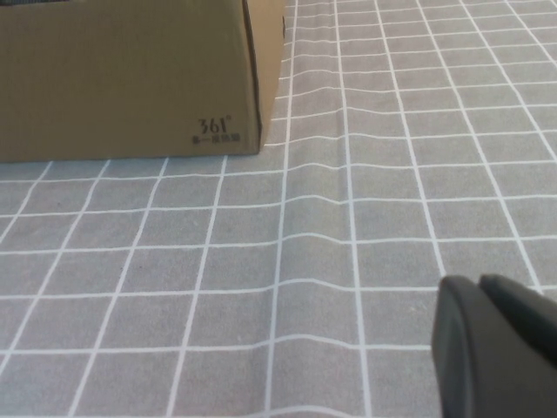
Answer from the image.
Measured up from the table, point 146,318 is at 0.0 in.
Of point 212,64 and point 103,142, point 212,64 is higher.
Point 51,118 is 1.6 in above the table.
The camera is 9.0 in above the table.
